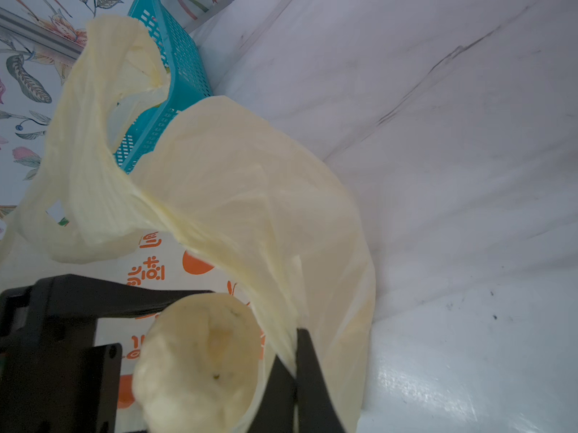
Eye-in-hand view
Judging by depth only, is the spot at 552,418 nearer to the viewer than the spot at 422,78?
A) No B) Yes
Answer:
B) Yes
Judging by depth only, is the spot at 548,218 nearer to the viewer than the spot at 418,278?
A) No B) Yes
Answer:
B) Yes
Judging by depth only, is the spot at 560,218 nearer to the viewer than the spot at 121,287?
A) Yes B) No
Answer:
B) No
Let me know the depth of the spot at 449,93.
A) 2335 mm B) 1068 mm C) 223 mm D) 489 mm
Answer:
C) 223 mm
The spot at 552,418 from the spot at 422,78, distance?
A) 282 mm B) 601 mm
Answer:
A) 282 mm
